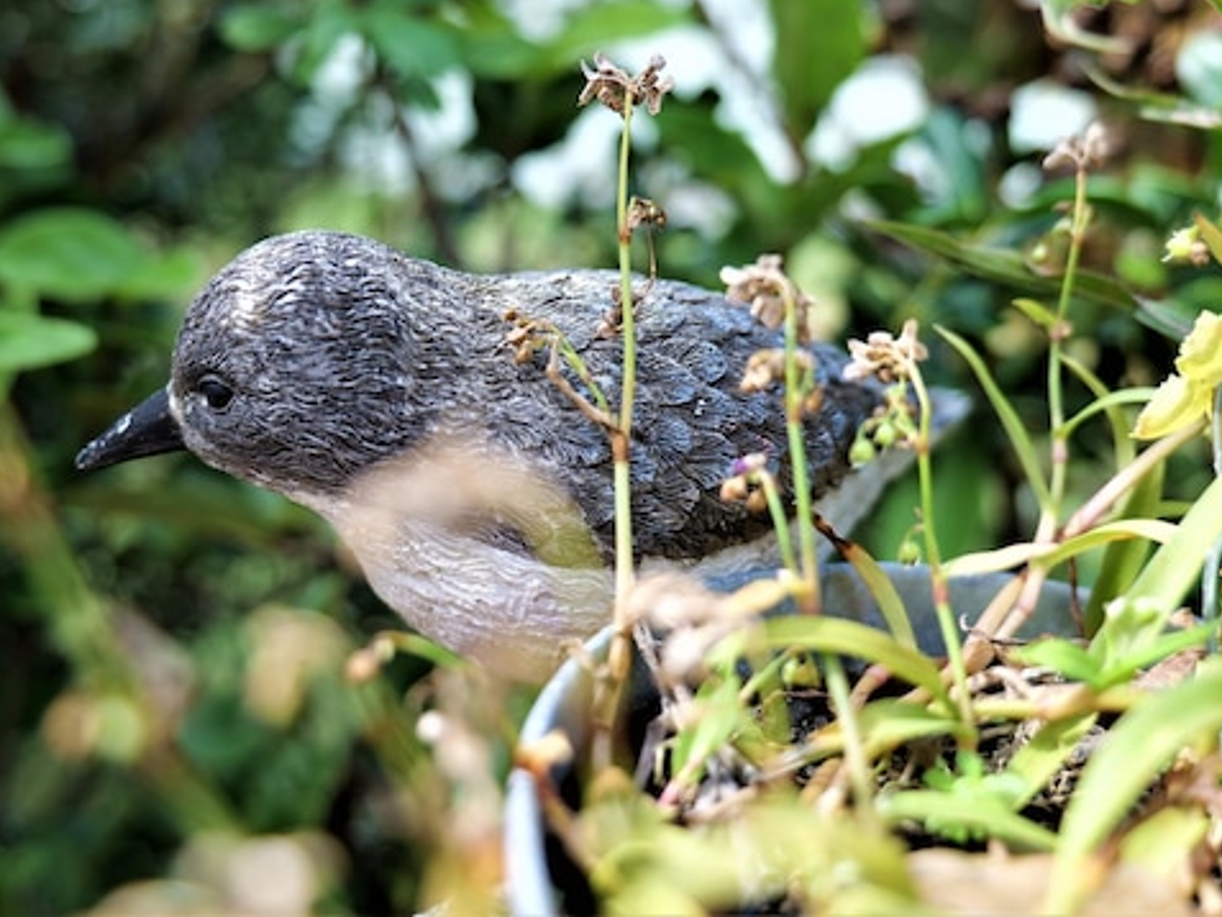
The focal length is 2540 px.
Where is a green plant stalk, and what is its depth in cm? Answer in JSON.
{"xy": [626, 385], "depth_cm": 43.4}
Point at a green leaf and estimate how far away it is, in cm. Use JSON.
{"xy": [1020, 272], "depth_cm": 53.8}
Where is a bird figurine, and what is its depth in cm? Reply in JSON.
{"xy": [482, 431], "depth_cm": 50.1}
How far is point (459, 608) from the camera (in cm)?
50.1
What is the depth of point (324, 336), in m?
0.497
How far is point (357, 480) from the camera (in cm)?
50.5
